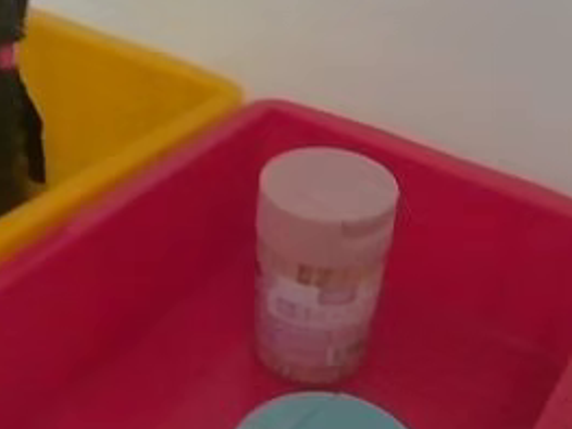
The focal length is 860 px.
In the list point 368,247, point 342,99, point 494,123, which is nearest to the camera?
point 368,247

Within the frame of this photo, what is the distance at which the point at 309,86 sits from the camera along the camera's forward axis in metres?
0.490

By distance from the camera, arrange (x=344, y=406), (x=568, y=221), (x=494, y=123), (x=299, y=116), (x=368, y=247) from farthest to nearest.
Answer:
(x=494, y=123) > (x=299, y=116) > (x=568, y=221) > (x=368, y=247) > (x=344, y=406)

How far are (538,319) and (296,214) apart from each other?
0.405 feet

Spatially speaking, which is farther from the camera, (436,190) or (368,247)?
(436,190)

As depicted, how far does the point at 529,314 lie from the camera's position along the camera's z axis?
0.352 meters

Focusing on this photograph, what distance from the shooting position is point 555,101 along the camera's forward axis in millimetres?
423

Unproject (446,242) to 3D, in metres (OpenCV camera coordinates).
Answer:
(0.067, 0.012, 0.361)

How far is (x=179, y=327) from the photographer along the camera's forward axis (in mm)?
352

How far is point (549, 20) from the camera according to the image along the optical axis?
1.344ft

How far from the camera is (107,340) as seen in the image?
12.84 inches

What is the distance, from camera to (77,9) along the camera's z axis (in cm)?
55.7

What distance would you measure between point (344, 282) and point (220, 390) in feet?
0.222

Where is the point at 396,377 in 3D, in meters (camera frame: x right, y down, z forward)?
(0.044, 0.066, 0.340)

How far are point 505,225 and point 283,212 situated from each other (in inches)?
3.98

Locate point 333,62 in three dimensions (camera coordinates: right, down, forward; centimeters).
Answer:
(2.6, -8.2, 47.7)

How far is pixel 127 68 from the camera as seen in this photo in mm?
412

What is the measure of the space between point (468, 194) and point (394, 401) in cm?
8.8

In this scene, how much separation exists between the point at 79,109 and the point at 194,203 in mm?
122

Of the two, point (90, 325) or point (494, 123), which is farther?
point (494, 123)

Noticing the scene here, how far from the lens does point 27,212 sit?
296 mm

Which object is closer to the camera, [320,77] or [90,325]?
[90,325]

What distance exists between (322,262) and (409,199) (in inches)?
3.12
